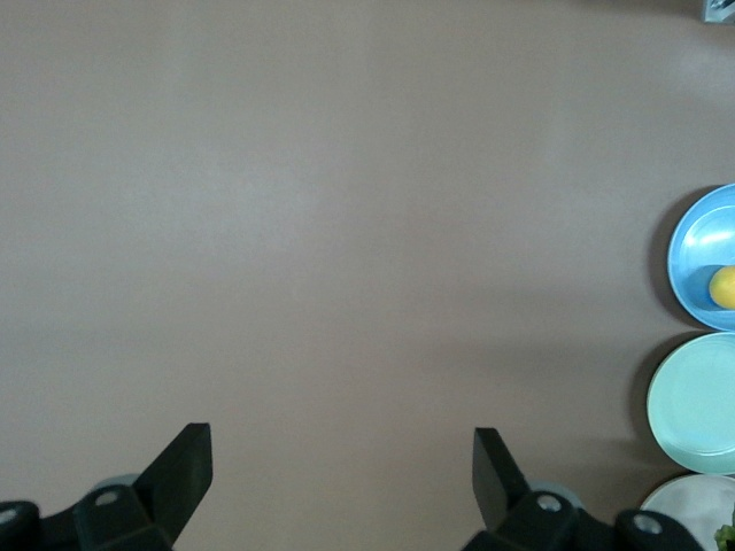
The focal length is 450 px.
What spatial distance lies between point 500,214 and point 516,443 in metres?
0.324

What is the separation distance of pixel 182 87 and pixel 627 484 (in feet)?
2.733

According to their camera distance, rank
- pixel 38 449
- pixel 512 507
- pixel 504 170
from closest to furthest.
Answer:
pixel 512 507
pixel 504 170
pixel 38 449

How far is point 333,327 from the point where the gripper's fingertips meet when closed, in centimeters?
45.8

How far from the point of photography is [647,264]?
0.604 metres

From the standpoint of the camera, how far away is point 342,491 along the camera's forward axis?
0.641 meters

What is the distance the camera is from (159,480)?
11.4 centimetres

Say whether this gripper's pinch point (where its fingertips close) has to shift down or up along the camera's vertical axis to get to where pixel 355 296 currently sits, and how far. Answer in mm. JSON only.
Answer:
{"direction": "up", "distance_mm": 40}

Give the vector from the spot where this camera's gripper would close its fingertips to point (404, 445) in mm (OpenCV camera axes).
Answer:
(58, 174, 469)

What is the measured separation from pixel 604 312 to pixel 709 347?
0.484ft

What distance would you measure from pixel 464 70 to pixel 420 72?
0.058 meters

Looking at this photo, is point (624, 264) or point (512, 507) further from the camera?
point (624, 264)

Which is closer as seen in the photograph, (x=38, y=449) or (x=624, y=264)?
(x=624, y=264)

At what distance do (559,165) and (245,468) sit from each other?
0.612 metres

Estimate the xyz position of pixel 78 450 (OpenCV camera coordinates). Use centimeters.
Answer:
(-42.7, 24.8, 64.4)

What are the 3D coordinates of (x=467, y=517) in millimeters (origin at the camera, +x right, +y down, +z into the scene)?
(140, 343, 640)

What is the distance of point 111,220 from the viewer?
61.4cm

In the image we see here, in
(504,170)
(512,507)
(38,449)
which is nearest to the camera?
(512,507)

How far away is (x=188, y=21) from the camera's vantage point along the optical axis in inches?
23.20

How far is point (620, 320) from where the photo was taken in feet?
2.005

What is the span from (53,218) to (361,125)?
44.7cm

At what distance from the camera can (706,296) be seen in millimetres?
593

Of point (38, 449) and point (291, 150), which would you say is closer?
point (291, 150)

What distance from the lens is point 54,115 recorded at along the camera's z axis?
23.73 inches

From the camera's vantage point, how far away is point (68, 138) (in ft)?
1.985

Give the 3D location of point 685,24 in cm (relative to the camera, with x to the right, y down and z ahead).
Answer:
(41.0, -33.4, 57.7)

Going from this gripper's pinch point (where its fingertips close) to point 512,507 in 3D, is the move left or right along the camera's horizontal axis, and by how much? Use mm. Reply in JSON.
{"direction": "right", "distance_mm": 46}
